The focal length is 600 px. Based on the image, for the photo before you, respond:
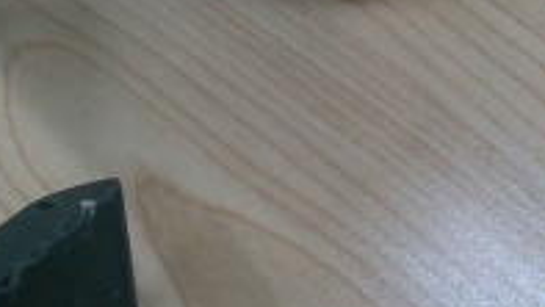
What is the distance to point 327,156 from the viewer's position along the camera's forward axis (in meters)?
0.110

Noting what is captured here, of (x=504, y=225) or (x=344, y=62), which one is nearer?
(x=504, y=225)

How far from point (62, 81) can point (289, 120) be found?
0.046 meters

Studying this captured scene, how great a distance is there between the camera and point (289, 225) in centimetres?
10.5

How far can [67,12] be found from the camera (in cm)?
13.5

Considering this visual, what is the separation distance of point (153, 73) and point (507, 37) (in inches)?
2.79

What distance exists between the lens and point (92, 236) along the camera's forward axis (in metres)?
0.079

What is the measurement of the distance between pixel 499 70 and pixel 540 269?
1.58 inches

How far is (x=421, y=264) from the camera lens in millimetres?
97

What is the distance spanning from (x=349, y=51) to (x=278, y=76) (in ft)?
0.050

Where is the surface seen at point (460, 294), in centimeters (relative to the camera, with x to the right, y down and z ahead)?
(3.1, 2.3, 9.4)

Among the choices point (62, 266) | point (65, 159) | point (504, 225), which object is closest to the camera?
point (62, 266)

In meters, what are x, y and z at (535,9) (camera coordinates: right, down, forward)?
(0.054, -0.030, 0.118)

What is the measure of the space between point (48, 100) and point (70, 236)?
0.188 ft

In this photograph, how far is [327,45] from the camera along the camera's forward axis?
121 mm

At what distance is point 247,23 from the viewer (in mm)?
127

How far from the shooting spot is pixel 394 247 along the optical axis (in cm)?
10.0

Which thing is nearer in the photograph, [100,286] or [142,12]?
[100,286]

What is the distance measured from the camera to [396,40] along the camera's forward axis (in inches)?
4.69

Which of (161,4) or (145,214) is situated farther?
(161,4)

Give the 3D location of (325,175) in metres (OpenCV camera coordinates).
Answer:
(0.010, 0.004, 0.108)

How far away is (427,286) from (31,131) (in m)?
0.079

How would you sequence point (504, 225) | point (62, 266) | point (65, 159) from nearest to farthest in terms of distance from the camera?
point (62, 266), point (504, 225), point (65, 159)
